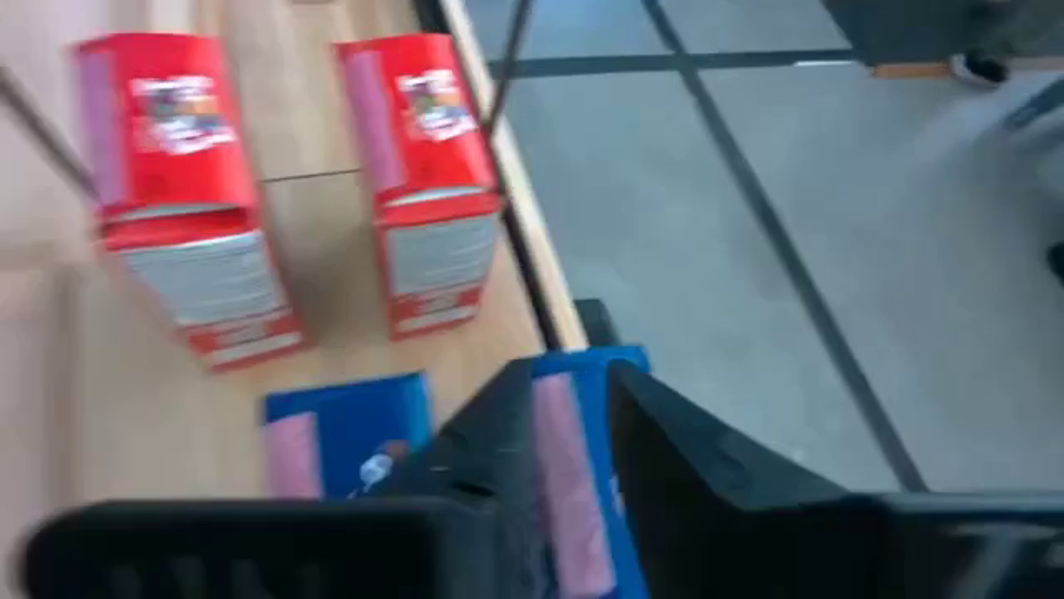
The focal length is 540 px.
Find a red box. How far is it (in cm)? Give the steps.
Location: (426, 158)
Edges: (374, 190), (493, 167)
Size in pixels = sqrt((493 - 374)^2 + (190 - 167)^2) = 121 px
Actual size ≈ 3.8 cm
Distance = focal length * actual size / size in pixels = 540 * 3.8 / 121 = 17.0 cm
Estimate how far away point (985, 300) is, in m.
1.629
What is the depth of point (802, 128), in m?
1.767
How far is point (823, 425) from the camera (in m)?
1.317
